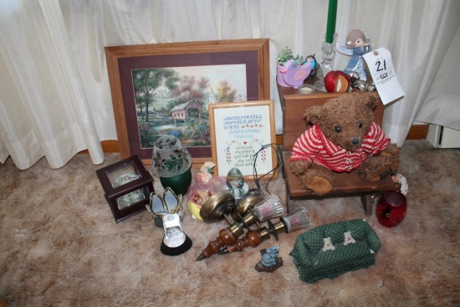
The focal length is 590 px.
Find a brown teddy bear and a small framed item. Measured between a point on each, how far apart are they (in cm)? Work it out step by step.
Brown teddy bear: at (343, 143), depth ~ 179.4 cm
Small framed item: at (242, 137), depth ~ 217.6 cm
Difference across the image ~ 29.7 cm
Depth difference = 217.6 - 179.4 = 38.2 cm
Distance = sqrt(difference across the image**2 + depth difference**2) = sqrt(29.7**2 + 38.2**2) = 48.4 cm
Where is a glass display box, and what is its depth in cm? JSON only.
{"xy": [126, 186], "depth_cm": 204.1}
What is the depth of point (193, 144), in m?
2.319
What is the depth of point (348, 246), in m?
1.840
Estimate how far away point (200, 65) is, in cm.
217.8
